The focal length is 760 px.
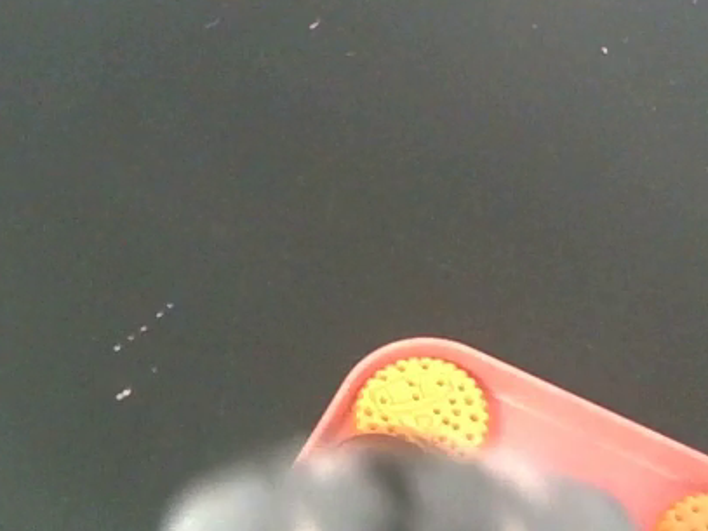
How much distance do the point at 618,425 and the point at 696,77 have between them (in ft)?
0.69

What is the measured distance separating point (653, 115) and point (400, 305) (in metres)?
0.17

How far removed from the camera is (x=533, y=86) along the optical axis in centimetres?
38.0

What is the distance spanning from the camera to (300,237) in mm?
324

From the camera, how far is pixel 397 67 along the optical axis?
388mm

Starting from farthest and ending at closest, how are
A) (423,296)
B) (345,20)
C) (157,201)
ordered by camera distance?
(345,20), (157,201), (423,296)

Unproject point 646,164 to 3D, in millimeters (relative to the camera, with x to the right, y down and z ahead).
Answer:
(135, -47, 349)

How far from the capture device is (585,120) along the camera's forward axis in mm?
365

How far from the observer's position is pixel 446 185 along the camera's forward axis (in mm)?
341

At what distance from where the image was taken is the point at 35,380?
0.28 meters

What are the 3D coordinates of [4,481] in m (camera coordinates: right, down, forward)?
(-0.123, 0.076, 0.261)

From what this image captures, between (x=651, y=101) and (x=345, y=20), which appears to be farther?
(x=345, y=20)

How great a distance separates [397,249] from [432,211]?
1.05 inches

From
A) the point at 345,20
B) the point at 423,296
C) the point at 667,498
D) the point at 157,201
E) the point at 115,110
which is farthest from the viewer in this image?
the point at 345,20

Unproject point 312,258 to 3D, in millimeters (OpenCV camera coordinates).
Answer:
(-17, -3, 317)

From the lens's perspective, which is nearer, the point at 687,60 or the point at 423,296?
the point at 423,296

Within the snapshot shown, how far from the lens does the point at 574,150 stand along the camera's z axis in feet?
1.16

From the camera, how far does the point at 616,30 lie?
0.41 meters

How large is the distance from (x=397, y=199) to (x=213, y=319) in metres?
0.10

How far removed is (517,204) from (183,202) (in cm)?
14.8

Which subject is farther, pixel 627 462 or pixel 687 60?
pixel 687 60

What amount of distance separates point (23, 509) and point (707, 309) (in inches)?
10.59

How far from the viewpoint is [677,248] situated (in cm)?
32.1
